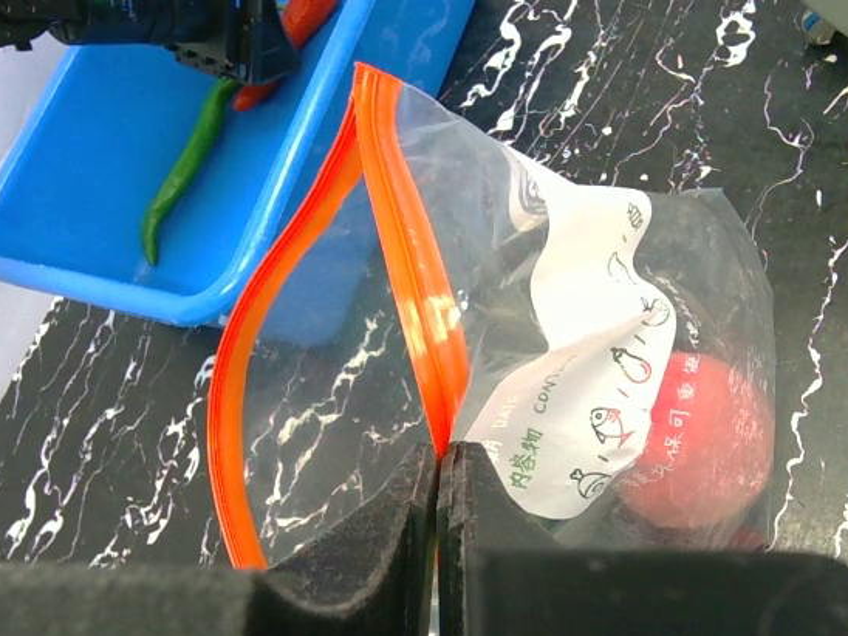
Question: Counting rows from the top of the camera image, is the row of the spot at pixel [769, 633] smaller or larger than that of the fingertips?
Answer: The row number is larger for the spot at pixel [769, 633].

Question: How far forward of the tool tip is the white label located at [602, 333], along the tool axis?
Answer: Roughly 5.5 centimetres.

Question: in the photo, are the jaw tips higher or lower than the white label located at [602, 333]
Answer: In the photo, the jaw tips appear lower than the white label located at [602, 333].

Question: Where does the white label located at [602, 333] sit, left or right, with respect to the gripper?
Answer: From what I can see, right.

